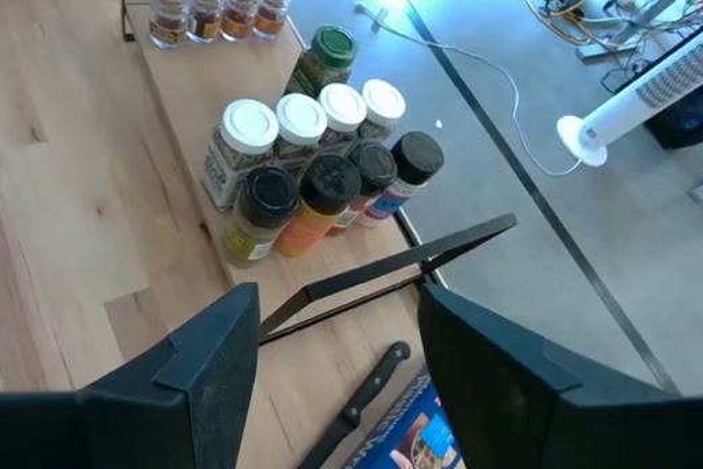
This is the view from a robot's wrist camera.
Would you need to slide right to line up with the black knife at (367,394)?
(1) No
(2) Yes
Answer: 2
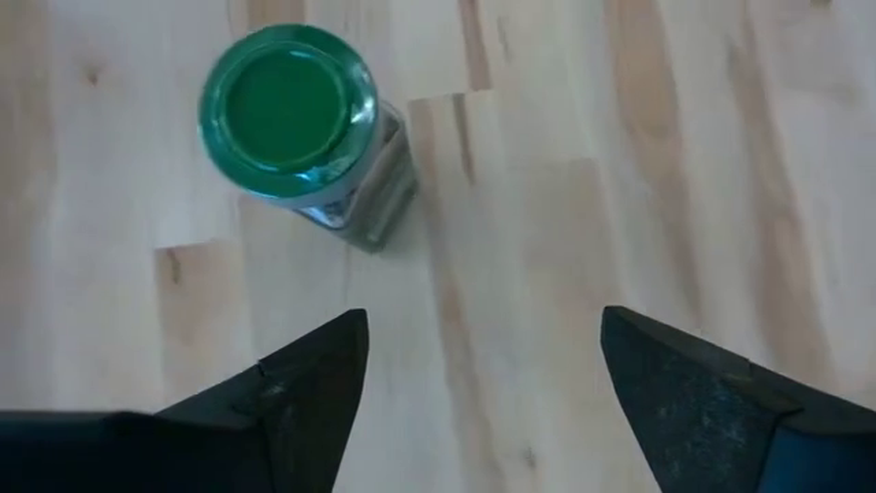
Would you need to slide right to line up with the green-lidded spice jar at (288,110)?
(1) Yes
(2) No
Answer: 2
